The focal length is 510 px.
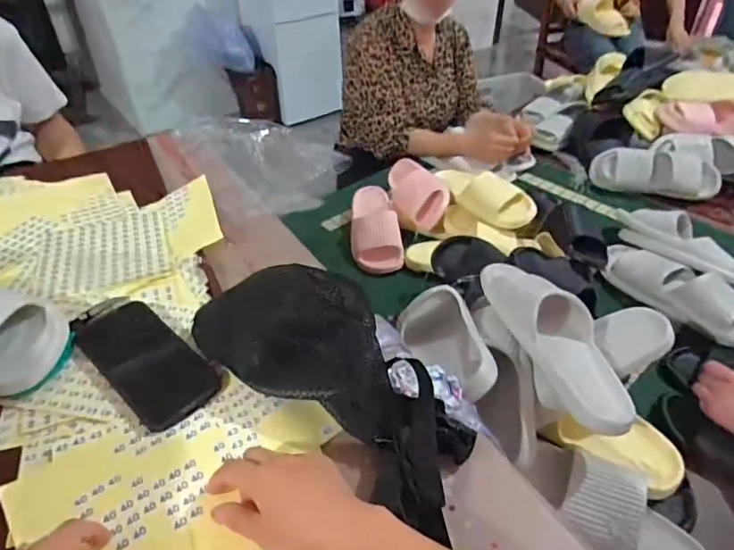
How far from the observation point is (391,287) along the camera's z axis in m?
1.028

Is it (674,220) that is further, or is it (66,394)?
(674,220)

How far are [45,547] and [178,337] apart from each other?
23.6 centimetres

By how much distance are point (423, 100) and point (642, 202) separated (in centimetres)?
66.9

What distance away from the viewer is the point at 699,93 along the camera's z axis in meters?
1.423

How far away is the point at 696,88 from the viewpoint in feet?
4.676

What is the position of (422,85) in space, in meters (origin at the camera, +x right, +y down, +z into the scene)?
(0.166, -0.564, 1.515)

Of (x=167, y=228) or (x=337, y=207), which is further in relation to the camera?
(x=337, y=207)

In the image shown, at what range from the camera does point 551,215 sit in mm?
1020

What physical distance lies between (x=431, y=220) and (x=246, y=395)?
71.3cm

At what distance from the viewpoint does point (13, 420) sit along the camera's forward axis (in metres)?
0.490

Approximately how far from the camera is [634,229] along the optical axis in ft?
3.494

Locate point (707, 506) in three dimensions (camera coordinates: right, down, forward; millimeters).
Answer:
(460, 313, 688)

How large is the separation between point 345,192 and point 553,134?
0.674 metres

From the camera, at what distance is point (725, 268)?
0.932m

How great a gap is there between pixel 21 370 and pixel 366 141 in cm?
116.6

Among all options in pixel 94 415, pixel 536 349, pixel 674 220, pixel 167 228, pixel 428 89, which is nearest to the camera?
pixel 94 415

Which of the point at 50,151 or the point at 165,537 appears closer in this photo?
the point at 165,537

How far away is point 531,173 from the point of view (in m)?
1.390

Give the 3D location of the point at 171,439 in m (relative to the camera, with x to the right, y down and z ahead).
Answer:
(-0.181, 0.153, 0.473)

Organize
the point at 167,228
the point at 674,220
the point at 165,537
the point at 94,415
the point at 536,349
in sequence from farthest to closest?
the point at 674,220 > the point at 167,228 > the point at 536,349 > the point at 94,415 > the point at 165,537

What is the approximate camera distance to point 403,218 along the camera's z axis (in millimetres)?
1138

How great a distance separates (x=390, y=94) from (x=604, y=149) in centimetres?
59.1
